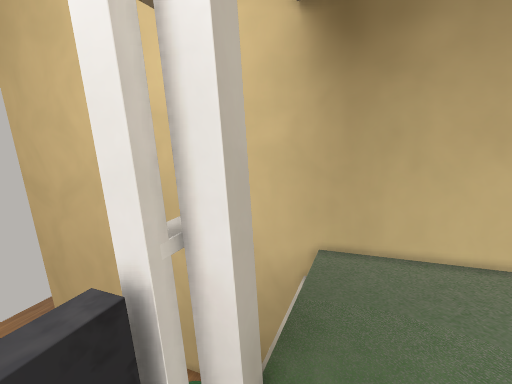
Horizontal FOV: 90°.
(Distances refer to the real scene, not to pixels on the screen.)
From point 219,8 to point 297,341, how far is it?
60.4 centimetres

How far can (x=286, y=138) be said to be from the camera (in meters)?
0.945

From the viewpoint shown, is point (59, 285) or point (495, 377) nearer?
point (495, 377)

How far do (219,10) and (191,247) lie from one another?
0.303 m

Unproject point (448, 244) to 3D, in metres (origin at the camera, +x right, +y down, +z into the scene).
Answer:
(0.605, 0.165, 0.806)

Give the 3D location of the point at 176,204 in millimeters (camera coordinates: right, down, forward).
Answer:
(-381, 60, 1230)

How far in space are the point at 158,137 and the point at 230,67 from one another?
0.964m

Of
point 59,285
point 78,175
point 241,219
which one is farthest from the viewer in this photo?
point 59,285

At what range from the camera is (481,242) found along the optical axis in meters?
0.771

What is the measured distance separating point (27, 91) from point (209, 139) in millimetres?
1842

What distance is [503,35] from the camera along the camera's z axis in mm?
659

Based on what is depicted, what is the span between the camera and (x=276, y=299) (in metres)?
1.112

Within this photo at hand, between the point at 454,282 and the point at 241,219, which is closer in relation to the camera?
the point at 241,219

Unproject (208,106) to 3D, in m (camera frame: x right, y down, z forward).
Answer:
(-0.057, -0.103, 0.309)

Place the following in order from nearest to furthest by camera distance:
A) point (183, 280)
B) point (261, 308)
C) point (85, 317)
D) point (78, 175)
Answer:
point (85, 317), point (261, 308), point (183, 280), point (78, 175)

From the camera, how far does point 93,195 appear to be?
1471mm

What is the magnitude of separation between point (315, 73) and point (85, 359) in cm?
90.5

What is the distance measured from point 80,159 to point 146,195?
144.1 centimetres

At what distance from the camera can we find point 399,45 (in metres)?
0.751

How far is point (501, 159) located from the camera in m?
0.712

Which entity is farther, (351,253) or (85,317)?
(351,253)

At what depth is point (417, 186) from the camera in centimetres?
80.8

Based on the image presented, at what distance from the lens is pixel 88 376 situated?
0.261 metres
